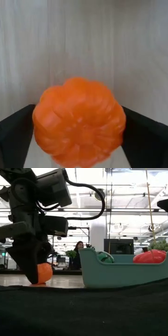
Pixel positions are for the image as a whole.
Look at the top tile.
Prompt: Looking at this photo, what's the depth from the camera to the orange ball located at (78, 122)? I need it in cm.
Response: 7.3 cm

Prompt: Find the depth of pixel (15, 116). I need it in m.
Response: 0.078 m

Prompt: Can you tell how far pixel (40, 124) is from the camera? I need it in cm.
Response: 7.2 cm

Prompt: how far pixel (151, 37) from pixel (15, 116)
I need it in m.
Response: 0.106 m

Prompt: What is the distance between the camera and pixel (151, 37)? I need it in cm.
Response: 11.6 cm

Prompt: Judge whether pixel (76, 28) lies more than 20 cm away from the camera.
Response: No

